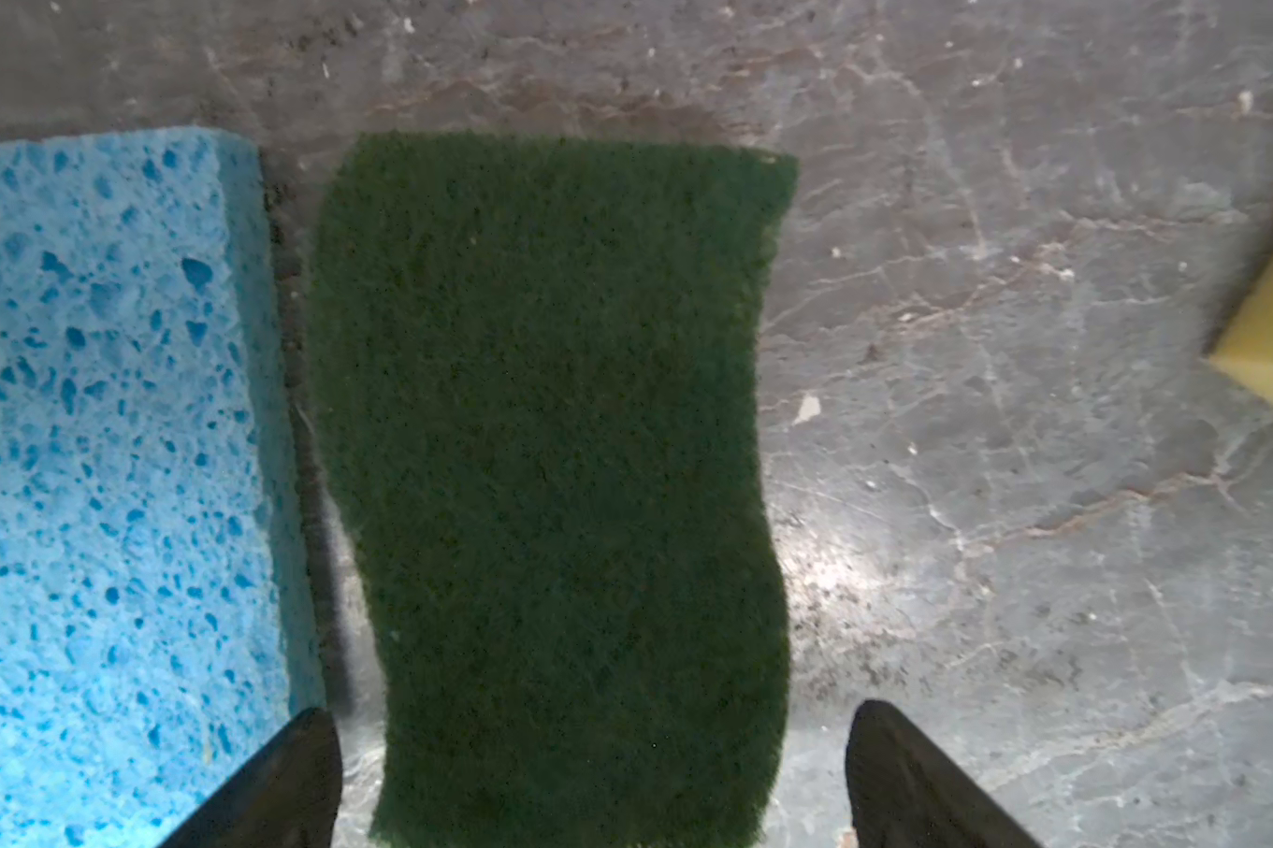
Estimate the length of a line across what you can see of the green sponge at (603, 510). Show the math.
True size ≈ 6.4 cm
Opposite edges: (339, 506), (763, 513)
Size in the image = √((763 − 339)² + (513 − 506)²) = 424 px
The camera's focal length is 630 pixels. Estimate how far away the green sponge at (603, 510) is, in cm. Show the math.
Distance from the camera = focal length × true size ÷ size in the image = 630 × 6.4 ÷ 424 = 9.5 cm
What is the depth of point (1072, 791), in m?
0.133
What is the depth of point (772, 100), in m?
0.111
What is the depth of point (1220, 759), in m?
0.133
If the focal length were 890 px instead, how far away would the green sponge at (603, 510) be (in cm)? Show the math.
Distance from the camera = focal length × true size ÷ size in the image = 890 × 6.4 ÷ 424 = 13.4 cm
